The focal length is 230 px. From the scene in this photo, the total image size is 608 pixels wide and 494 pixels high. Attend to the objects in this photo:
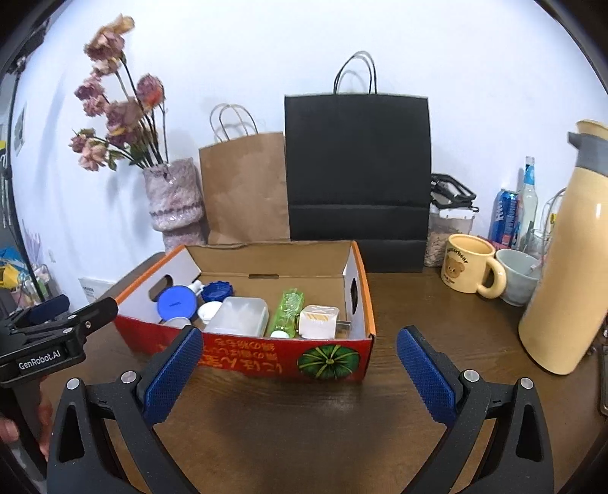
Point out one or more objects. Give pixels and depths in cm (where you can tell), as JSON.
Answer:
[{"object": "blue cap", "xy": [218, 292], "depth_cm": 35.4}, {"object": "brown paper bag", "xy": [245, 190], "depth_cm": 44.5}, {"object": "blue round tin", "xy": [176, 301], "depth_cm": 30.8}, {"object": "black paper bag", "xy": [356, 179], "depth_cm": 36.6}, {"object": "yellow bear mug", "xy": [469, 265], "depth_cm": 30.7}, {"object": "grey cup", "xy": [518, 276]}]

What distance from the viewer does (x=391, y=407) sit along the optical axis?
17.9 centimetres

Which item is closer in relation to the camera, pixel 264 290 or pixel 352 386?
pixel 352 386

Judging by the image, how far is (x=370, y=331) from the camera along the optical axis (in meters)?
0.19

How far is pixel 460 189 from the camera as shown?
379 millimetres

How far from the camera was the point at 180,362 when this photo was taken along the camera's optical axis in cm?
7.9

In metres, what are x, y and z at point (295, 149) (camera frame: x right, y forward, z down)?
(-0.009, 0.362, -0.181)

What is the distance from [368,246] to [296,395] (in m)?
0.28

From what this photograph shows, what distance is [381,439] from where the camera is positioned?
15.0cm

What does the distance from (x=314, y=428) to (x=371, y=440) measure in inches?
2.07

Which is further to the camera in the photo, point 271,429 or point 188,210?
point 188,210

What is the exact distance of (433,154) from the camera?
41.3cm

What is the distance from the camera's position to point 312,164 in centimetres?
36.8

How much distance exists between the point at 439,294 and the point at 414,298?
0.164 ft

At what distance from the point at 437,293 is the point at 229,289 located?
0.34m

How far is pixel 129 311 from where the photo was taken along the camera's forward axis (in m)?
0.26

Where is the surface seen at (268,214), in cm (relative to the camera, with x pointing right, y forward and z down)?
(-6.3, 45.0, -8.5)

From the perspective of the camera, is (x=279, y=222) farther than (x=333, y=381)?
Yes
